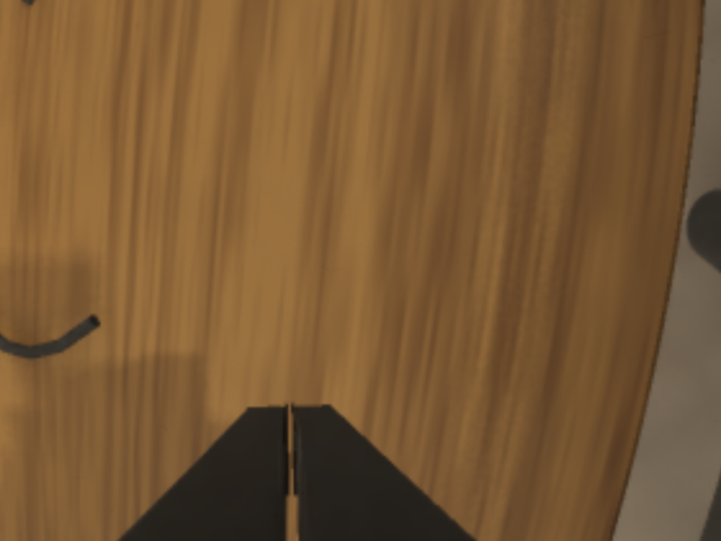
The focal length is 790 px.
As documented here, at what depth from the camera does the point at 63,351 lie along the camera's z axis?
0.983 feet

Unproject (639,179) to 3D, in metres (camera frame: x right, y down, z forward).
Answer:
(0.092, -0.029, 0.247)

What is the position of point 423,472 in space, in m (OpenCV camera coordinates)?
(0.024, 0.074, 0.281)

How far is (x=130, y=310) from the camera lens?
29.3 centimetres

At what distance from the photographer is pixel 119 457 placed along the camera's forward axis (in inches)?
12.08

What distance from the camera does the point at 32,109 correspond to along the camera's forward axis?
0.287 meters

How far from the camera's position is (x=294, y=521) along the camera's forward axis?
0.968 ft

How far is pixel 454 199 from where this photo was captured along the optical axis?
261 mm

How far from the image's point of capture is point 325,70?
262 mm

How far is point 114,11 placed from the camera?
0.273 meters

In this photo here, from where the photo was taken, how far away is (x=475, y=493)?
0.278 m
